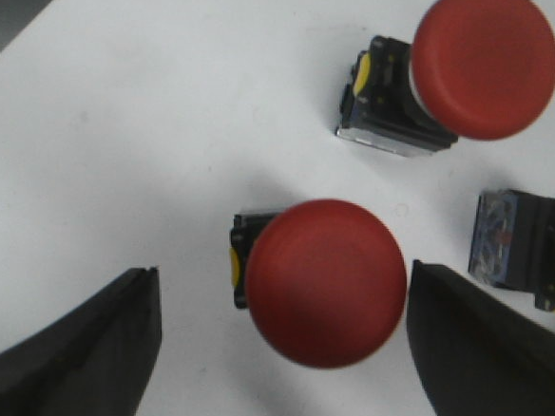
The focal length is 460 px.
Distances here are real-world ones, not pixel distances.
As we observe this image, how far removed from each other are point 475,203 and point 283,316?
125 mm

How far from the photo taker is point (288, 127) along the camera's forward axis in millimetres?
183

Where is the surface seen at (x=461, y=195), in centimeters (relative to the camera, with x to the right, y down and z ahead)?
(7.7, -0.5, 19.5)

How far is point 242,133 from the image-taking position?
180 millimetres

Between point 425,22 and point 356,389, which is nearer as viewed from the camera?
point 425,22

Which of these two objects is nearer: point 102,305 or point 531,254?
point 102,305

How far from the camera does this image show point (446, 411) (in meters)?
0.099

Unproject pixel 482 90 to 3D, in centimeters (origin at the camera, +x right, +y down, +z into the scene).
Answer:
(5.1, -2.9, 11.4)

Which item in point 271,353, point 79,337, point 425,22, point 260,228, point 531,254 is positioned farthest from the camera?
point 271,353

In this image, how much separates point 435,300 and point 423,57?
59 millimetres

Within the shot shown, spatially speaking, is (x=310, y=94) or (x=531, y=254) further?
(x=310, y=94)

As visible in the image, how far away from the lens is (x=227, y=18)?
0.179m

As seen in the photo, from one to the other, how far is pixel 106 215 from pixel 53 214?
18mm

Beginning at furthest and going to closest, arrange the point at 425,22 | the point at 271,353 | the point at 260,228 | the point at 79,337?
the point at 271,353, the point at 260,228, the point at 425,22, the point at 79,337

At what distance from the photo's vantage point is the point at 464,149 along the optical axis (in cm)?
19.5

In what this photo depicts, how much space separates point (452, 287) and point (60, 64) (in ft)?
0.501

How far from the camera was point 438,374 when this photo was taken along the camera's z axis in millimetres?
103

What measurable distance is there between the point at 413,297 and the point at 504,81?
5.9cm

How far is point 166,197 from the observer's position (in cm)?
17.7

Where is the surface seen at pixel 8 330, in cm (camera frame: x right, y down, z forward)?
(-9.6, 4.4, 17.0)

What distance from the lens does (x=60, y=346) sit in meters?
0.078

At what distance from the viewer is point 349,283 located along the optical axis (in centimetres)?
10.9

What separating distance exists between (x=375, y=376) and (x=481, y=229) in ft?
0.241
